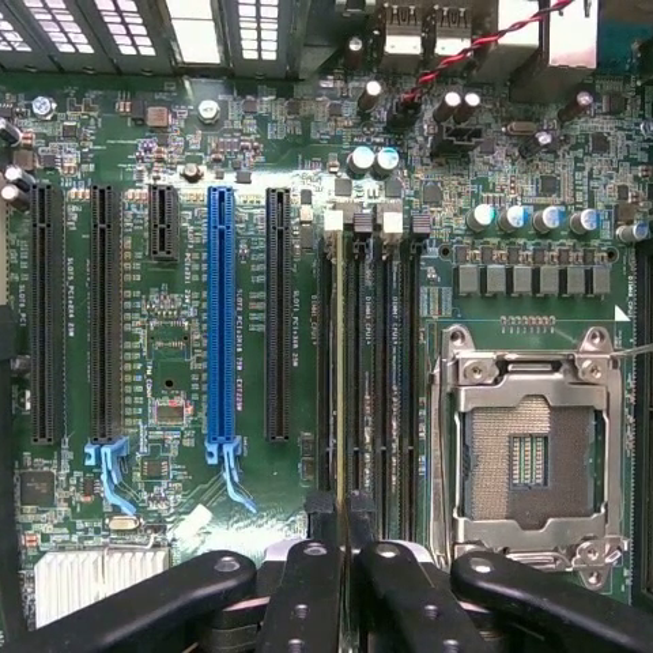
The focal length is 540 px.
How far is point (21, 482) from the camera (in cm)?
19.2
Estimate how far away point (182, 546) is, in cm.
19.6
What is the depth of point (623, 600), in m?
0.21
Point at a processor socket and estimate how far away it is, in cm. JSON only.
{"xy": [525, 425], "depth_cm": 20.2}
